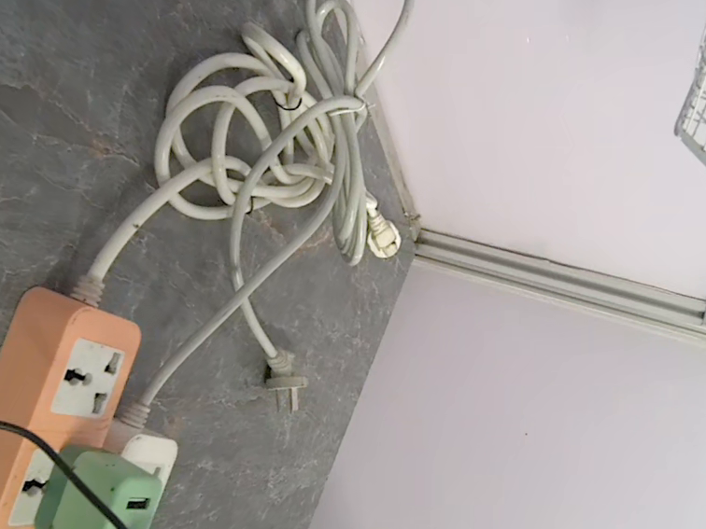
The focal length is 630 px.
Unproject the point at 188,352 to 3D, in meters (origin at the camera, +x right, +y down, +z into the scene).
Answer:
(-0.098, 0.051, 0.383)

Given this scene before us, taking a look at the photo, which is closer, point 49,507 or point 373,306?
point 49,507

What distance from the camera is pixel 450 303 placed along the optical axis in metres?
0.801

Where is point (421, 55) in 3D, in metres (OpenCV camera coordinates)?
(0.062, -0.167, 0.569)

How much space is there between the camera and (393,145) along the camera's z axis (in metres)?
0.691

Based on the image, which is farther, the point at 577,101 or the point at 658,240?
the point at 658,240

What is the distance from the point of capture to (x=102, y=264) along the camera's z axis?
12.78 inches

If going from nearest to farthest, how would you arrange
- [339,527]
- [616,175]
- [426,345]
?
[616,175]
[339,527]
[426,345]

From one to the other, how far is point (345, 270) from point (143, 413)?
28.1cm

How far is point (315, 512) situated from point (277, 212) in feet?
1.301

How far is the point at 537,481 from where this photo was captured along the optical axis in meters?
0.690

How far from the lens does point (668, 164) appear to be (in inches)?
21.99

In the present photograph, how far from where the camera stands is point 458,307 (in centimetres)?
79.7

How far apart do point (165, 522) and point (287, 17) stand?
335 millimetres

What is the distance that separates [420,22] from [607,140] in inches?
7.53

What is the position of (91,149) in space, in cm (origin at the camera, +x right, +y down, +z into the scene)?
(-12.5, -5.0, 32.2)

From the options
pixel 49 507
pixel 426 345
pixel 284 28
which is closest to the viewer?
pixel 49 507

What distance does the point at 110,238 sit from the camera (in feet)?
1.104

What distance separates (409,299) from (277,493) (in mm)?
314

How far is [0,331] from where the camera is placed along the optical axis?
294 millimetres

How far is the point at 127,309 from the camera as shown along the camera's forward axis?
364 mm

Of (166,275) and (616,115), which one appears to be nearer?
(166,275)

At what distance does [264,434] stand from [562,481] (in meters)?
0.360
